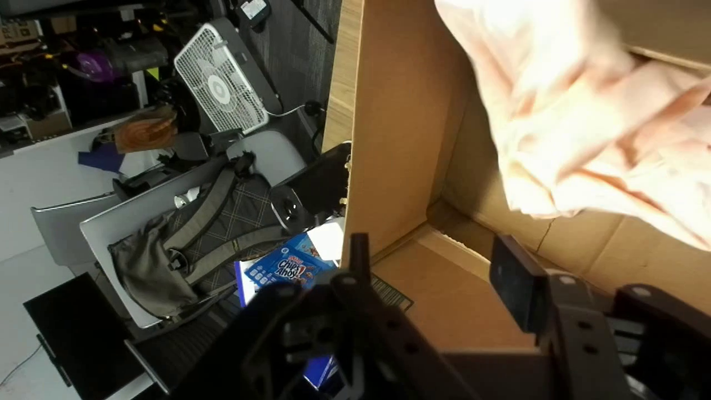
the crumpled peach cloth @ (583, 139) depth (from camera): 0.23m.
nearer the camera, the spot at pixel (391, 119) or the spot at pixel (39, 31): The spot at pixel (391, 119).
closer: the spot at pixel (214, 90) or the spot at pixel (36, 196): The spot at pixel (214, 90).
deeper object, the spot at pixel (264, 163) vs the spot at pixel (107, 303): The spot at pixel (107, 303).
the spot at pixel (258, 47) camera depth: 1.97m.
